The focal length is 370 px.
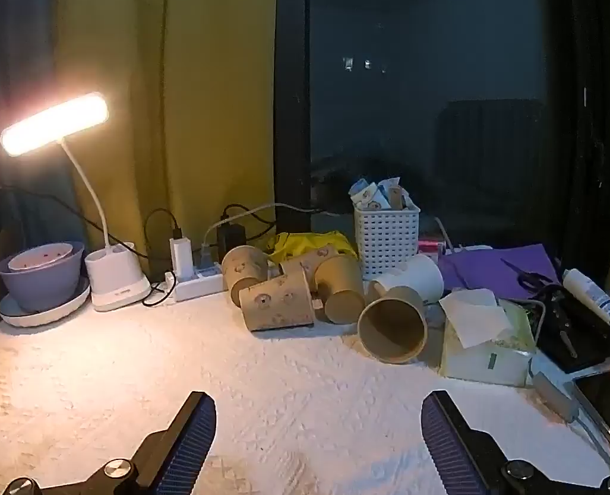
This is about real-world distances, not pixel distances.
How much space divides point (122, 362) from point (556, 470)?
45.6 cm

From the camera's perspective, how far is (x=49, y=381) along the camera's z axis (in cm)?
32.7

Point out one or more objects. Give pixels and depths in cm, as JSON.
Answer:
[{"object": "plate", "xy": [47, 314], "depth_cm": 44.2}, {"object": "lit desk lamp", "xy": [53, 129], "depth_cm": 37.1}, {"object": "white basket", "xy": [386, 237], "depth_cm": 56.8}]

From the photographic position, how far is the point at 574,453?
0.679 feet

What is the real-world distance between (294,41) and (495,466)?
2.238ft

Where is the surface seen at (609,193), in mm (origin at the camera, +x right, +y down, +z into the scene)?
(820, -183, 734)

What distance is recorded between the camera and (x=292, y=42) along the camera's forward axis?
1.940ft

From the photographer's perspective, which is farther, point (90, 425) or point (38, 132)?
point (38, 132)

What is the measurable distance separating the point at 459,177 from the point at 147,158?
2.213ft

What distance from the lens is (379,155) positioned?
2.367ft

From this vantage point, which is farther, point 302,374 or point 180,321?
point 180,321

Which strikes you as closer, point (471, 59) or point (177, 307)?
point (177, 307)

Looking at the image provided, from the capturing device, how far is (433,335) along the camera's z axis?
1.358ft

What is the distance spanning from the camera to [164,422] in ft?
0.95

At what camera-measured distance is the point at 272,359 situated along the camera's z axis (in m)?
0.39

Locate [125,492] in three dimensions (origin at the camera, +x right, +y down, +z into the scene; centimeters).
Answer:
(-4.0, 5.2, 5.9)

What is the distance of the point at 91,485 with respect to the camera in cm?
5.8

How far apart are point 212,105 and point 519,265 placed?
550 mm
